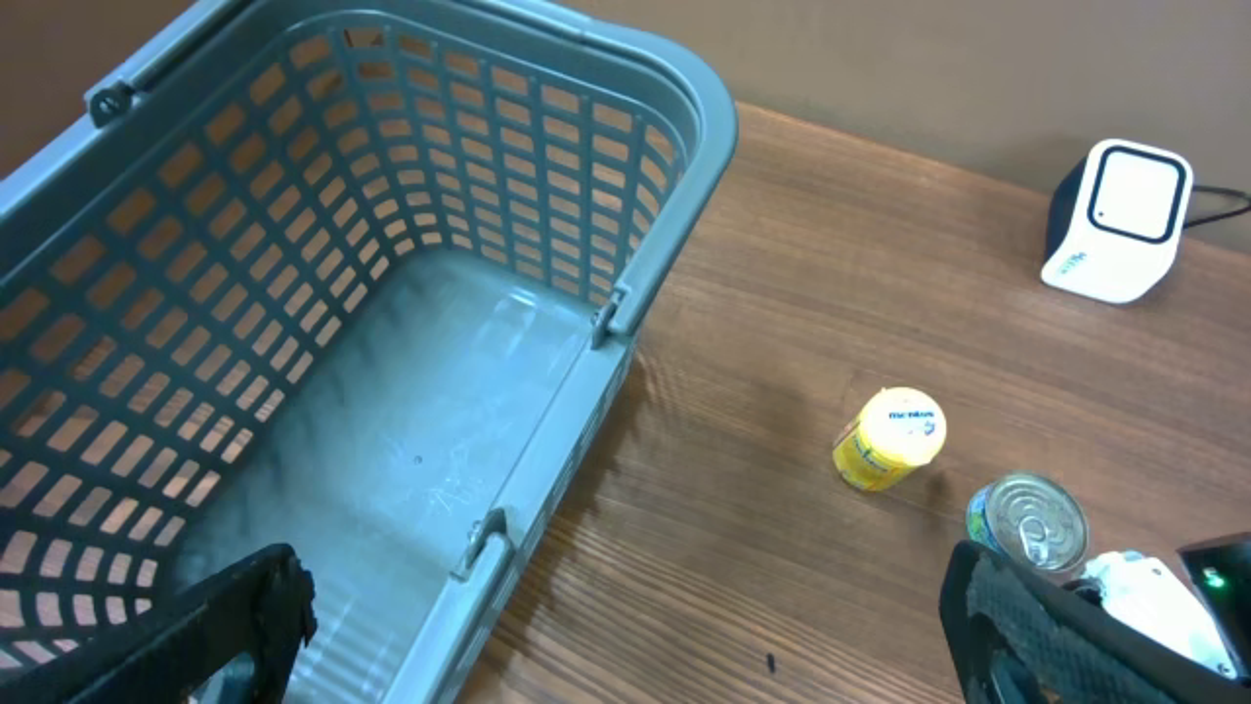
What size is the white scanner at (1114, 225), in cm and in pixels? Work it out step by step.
True size ≈ 14.1 cm
Edges: (1098, 297), (1134, 143)
Size in pixels = √((1134 − 1098)² + (297 − 143)²) = 158 px
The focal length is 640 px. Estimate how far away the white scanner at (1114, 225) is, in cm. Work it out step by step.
Depth = focal length × true size / size in pixels = 640 × 14.1 / 158 = 57.1 cm
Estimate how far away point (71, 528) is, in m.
0.37
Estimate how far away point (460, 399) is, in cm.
51.4
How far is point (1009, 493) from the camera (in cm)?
48.1
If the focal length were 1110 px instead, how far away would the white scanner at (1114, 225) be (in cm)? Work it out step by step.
Depth = focal length × true size / size in pixels = 1110 × 14.1 / 158 = 99.1 cm
